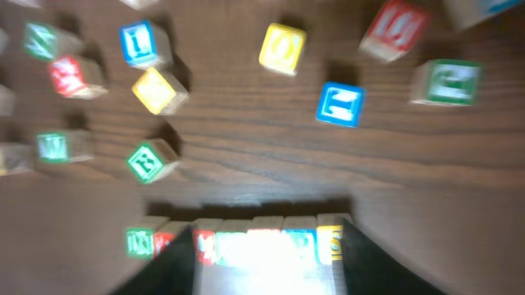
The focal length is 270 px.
| the blue cube near [340, 107] measured width (inches) | 1.3 |
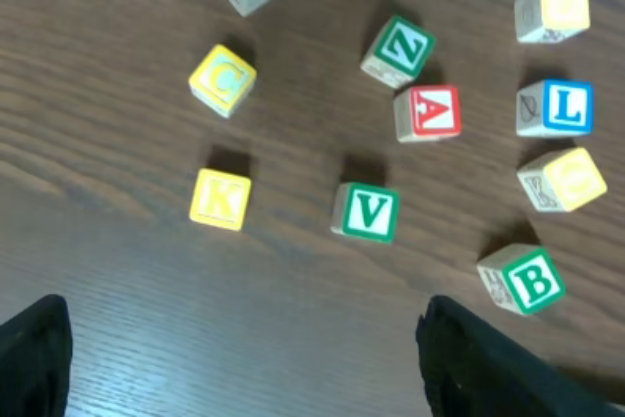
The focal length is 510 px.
| the yellow-faced cube near [222, 192] measured width (inches) | 1.2 |
